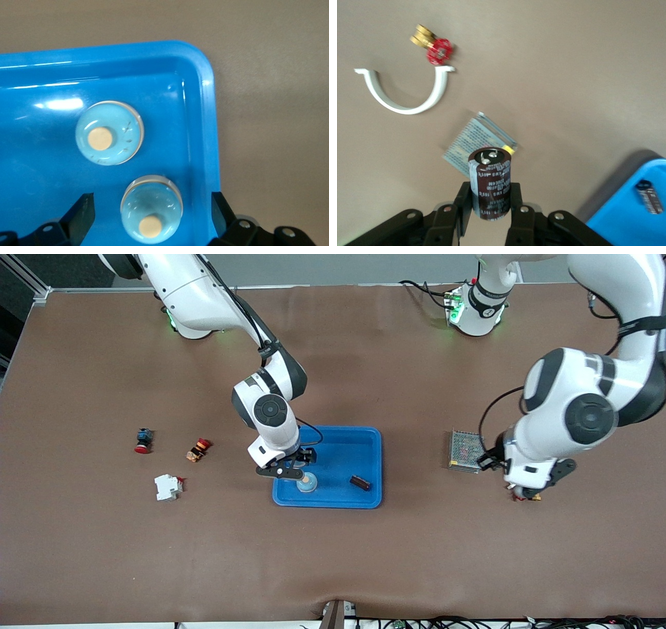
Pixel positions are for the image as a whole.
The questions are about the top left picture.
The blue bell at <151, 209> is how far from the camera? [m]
~0.180 m
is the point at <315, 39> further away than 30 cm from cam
No
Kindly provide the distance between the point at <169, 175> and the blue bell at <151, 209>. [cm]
~4.4 cm
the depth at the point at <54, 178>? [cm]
~21.3 cm
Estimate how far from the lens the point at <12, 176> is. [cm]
~21.3 cm
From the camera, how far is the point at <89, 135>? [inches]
~6.5 in
